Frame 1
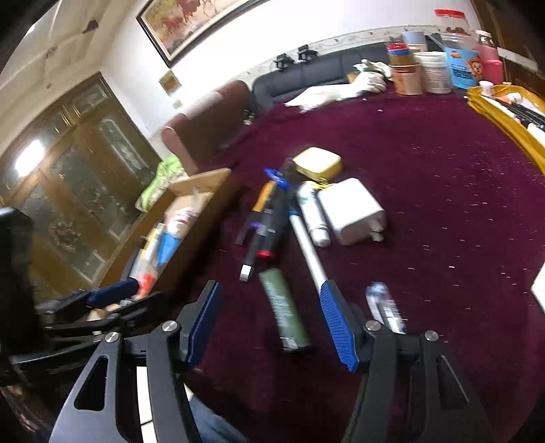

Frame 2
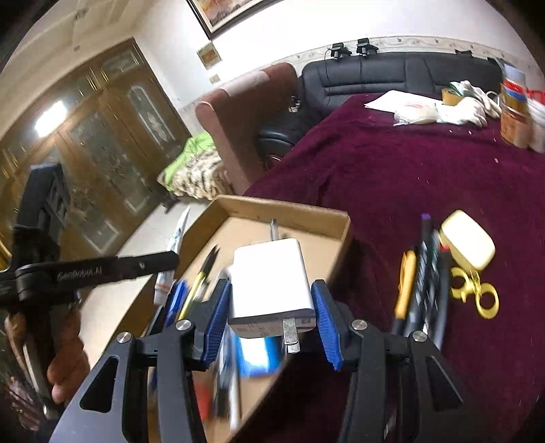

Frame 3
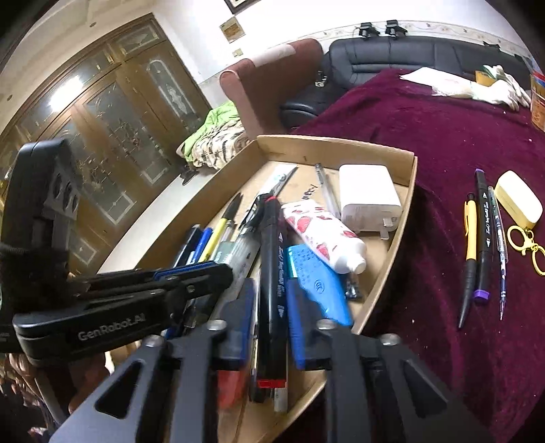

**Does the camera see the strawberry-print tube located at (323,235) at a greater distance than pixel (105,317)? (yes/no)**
Yes

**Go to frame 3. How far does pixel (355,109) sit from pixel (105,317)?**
41.7 cm

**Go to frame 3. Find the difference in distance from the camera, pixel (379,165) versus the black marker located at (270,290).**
4.6 cm

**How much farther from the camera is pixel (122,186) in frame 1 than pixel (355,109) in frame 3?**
216.7 cm

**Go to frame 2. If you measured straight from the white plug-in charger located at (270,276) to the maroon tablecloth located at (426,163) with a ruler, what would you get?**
30.5 cm

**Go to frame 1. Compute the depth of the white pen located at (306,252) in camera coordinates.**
19.2 cm

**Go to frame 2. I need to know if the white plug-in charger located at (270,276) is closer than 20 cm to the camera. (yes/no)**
Yes

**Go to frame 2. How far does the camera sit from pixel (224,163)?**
142.5 cm

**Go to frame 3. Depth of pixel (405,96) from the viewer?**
30.1 cm

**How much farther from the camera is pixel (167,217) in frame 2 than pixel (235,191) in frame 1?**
196.0 cm

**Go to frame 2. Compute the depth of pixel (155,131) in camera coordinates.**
246.1 cm

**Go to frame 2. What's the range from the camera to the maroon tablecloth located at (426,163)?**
25.0 cm

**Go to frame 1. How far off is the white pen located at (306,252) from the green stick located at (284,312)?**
6.1 cm

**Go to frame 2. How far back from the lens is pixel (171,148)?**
271.9 cm

